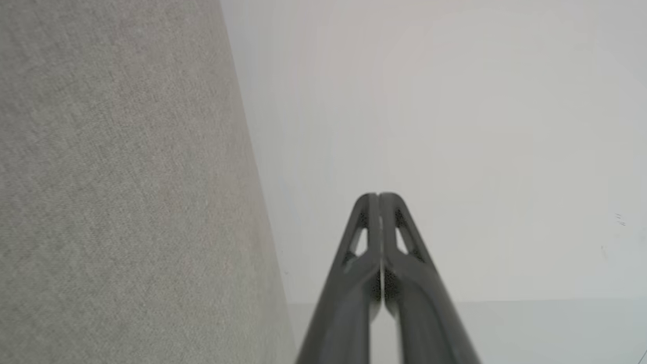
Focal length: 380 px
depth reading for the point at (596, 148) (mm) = 550
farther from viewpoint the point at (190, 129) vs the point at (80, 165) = point at (190, 129)
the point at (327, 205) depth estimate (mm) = 733
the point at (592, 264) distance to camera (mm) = 692
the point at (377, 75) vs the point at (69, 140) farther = point at (377, 75)
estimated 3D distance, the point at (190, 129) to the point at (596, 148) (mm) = 586
